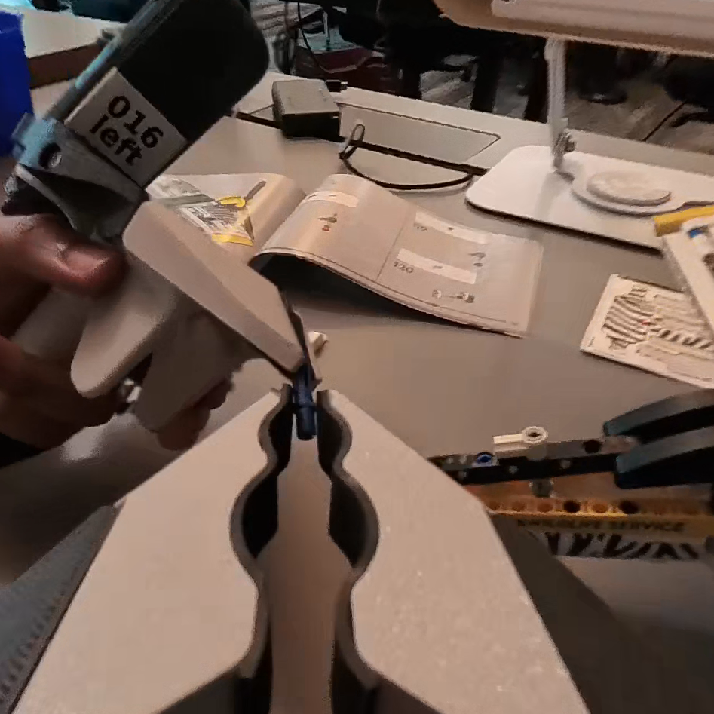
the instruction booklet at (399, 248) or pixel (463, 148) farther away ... Pixel (463, 148)
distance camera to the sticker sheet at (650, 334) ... 14.8 inches
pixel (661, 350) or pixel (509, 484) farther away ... Pixel (661, 350)
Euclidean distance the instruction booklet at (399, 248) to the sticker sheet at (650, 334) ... 6.4 inches
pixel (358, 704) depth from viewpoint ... 2.7 inches
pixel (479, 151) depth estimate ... 24.8 inches
